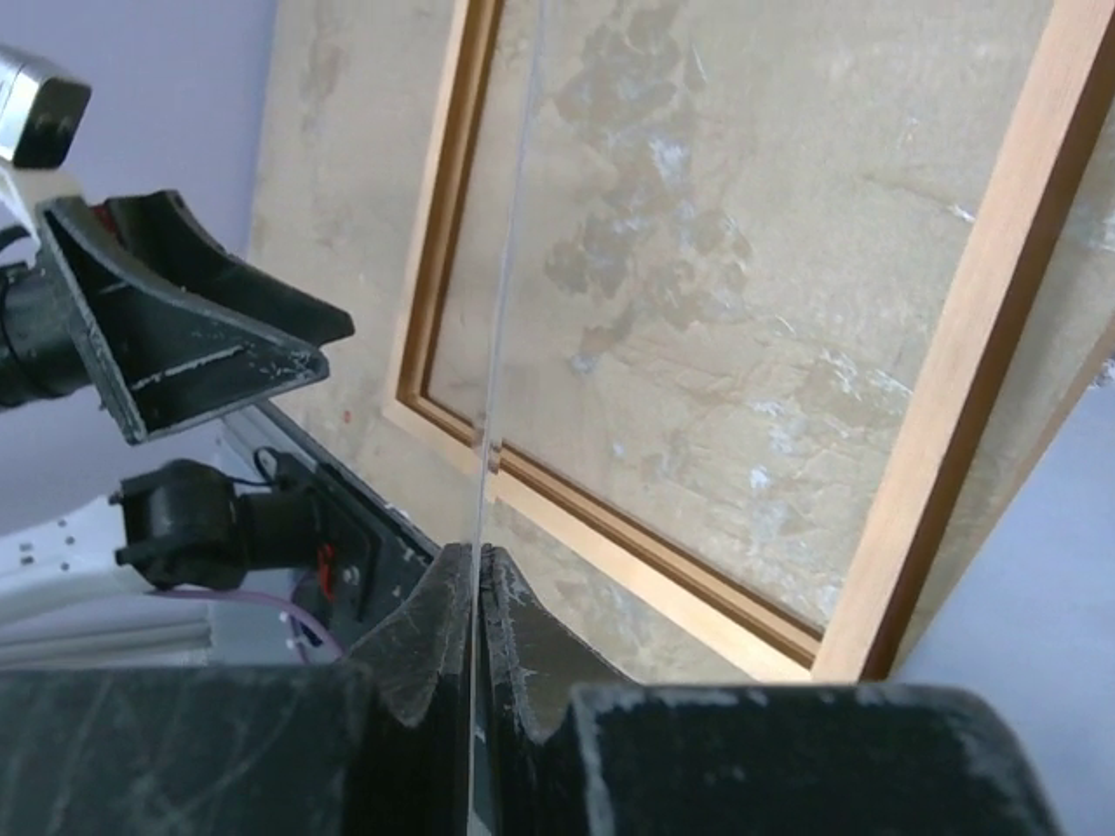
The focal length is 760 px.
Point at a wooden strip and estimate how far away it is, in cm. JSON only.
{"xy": [974, 382], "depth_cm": 21.4}
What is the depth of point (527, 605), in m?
0.105
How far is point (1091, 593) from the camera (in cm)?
20.1
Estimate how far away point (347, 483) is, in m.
0.578
